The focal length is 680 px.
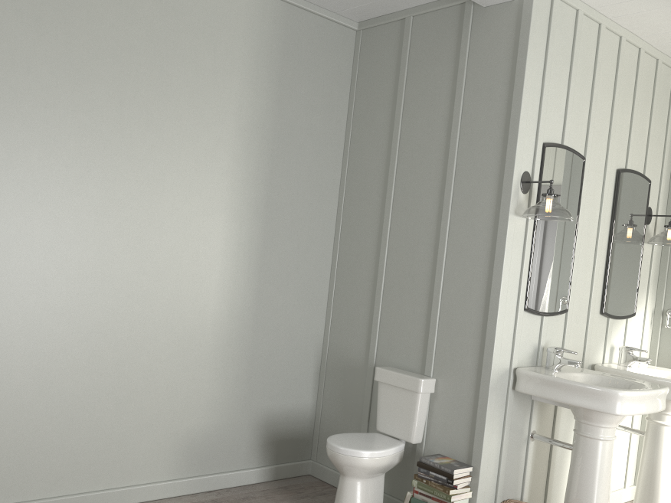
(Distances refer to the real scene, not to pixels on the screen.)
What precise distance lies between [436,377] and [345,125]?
5.31 feet

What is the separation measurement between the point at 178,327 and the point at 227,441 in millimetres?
746

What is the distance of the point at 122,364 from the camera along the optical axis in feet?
10.6

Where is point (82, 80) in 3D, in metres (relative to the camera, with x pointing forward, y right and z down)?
(3.01, -1.15, -0.78)

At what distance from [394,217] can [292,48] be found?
111cm

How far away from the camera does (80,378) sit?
309cm

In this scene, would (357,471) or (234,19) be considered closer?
(357,471)

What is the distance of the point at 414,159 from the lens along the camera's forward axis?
12.4 ft

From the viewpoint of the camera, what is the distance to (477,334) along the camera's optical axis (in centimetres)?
340

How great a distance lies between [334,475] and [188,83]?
7.78ft

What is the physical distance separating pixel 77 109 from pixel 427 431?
92.5 inches

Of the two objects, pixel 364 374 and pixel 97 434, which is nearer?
pixel 97 434

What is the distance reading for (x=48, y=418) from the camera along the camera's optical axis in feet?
9.81

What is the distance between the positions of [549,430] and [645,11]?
2.25 m

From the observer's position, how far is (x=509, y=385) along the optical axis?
3.42 meters

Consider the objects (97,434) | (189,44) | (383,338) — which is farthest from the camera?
(383,338)

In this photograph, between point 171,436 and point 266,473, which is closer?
point 171,436

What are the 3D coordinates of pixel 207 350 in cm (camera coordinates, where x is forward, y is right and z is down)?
(357, -69, 53)

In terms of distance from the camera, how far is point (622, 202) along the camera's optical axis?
161 inches

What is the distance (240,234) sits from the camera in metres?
3.68

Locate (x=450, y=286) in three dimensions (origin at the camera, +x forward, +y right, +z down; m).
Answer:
(3.53, 0.59, 0.18)

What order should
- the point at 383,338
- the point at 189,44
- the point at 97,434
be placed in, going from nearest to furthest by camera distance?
the point at 97,434
the point at 189,44
the point at 383,338

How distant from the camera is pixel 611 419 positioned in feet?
10.7
